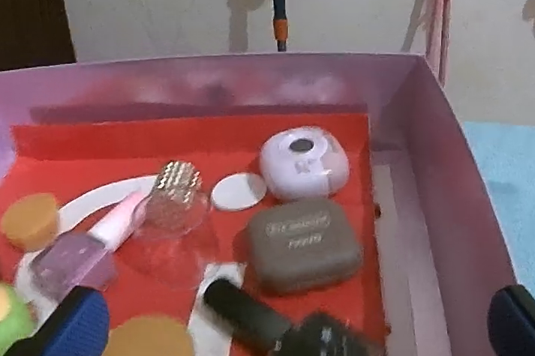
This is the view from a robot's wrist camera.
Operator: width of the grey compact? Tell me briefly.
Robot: Around 51 millimeters across.
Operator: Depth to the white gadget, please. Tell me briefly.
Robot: About 244 millimeters from the camera.
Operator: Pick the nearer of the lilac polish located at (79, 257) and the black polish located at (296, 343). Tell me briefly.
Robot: The black polish is closer to the camera.
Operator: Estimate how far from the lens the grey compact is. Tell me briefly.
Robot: Roughly 201 millimeters.
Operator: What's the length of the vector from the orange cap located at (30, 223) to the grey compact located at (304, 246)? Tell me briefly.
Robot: About 155 millimeters, straight-line.
